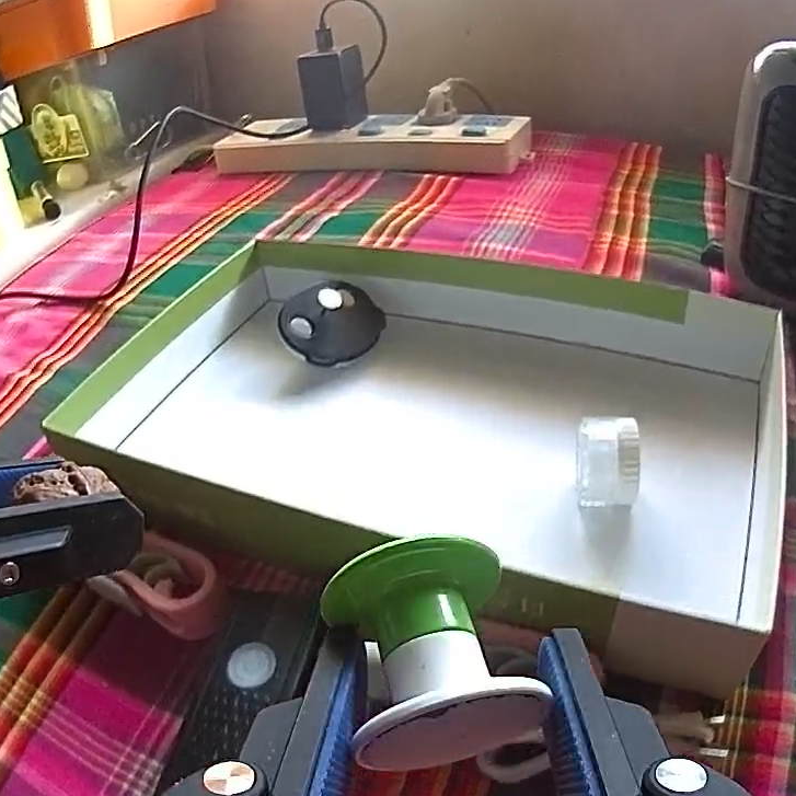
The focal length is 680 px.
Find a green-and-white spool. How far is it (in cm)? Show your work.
Position in the image: (416, 592)
Edges: (406, 539), (461, 759)
Apparent size = √((461 - 406)² + (759 - 539)²) = 227 px
Physical size ≈ 3.8 cm
Depth = focal length · physical size / apparent size = 680 · 3.8 / 227 = 11.4 cm
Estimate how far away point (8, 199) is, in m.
0.460
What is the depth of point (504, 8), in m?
0.489
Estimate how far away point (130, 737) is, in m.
0.167
